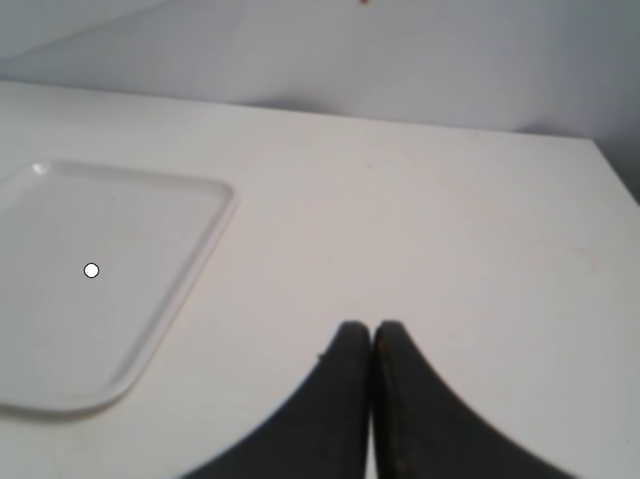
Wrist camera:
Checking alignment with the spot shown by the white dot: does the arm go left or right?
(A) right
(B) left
(B)
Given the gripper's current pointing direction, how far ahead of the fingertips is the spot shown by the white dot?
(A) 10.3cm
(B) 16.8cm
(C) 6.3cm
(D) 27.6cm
(D)
